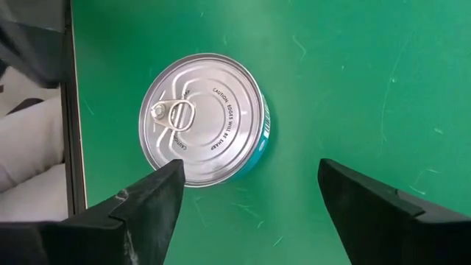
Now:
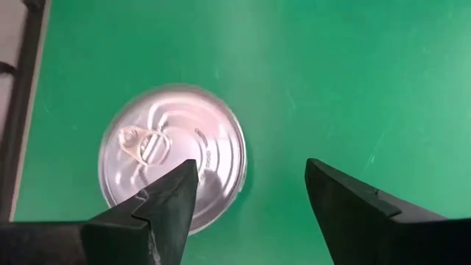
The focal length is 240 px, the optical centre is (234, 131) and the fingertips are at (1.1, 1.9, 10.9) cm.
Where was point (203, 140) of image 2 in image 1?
[224, 99]
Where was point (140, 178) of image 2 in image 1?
[176, 142]
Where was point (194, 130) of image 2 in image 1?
[214, 91]
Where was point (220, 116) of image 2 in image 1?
[236, 75]
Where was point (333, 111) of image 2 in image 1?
[342, 45]
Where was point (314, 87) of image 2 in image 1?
[319, 27]
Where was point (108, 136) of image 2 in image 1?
[143, 115]
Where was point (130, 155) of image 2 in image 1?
[163, 125]
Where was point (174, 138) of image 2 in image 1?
[197, 101]
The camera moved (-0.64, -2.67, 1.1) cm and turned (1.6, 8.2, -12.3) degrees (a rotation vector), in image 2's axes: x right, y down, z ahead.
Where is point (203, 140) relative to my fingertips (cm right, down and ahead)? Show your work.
In image 1: (224, 99)
Lens distortion: small
Without the rotation = (224, 99) rotated by (-1.6, -8.2, 12.3) degrees = (196, 100)
Parallax in y = 100 − 140 = -40 px
Pixels from centre = 100 − 131 = -31 px
Depth = (focal length × move down − pixels from centre × move ahead) / parallax = (240 × (-2.67) − (-31) × 1.1) / (-40) = (-640.8 − (-34.1)) / (-40) = -606.7 / (-40) = 15.2 cm
Right of the camera = (x − centre x) × depth / focal length = (203 − 234) × 15.2 / 240 = -2.0 cm
Down from the camera = (y − centre y) × depth / focal length = (140 − 131) × 15.2 / 240 = 0.6 cm
From the fingertips = (right, down, depth) − fingertips = (-2.0, 0.6, 15.2) − (1.1, 1.9, 10.9) = (-3.1, -1.3, 4.3) cm
Between the fingers? no
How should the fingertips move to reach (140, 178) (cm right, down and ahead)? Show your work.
In image 1: (176, 142)
Lens distortion: small
Without the rotation = (176, 142) rotated by (-1.6, -8.2, 12.3) degrees = (136, 132)
Parallax in y = 132 − 178 = -46 px
Pixels from centre = 132 − 131 = 1 px
Depth = (focal length × move down − pixels from centre × move ahead) / parallax = (240 × (-2.67) − 1 × 1.1) / (-46) = (-640.8 − 1.1) / (-46) = -641.9 / (-46) = 14.0 cm
Right of the camera = (x − centre x) × depth / focal length = (140 − 234) × 14.0 / 240 = -5.5 cm
Down from the camera = (y − centre y) × depth / focal length = (178 − 131) × 14.0 / 240 = 2.7 cm
From the fingertips = (right, down, depth) − fingertips = (-5.5, 2.7, 14.0) − (1.1, 1.9, 10.9) = (-6.6, 0.8, 3.1) cm
Between the fingers? no
